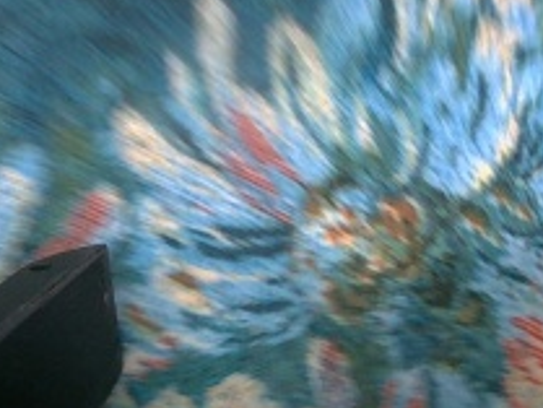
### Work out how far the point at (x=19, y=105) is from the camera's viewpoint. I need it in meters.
0.112 meters.

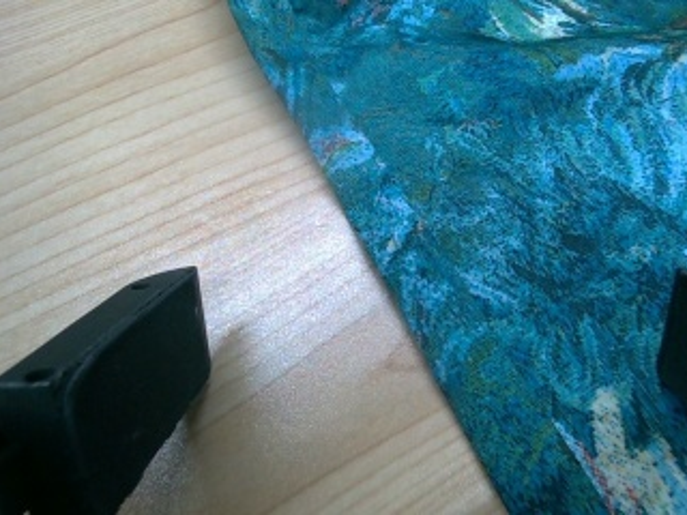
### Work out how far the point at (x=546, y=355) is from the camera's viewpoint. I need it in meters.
0.091 meters.

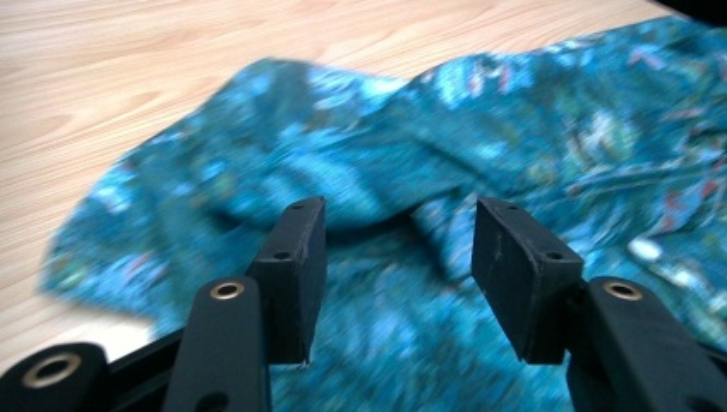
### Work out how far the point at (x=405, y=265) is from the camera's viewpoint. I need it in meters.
0.170 meters.

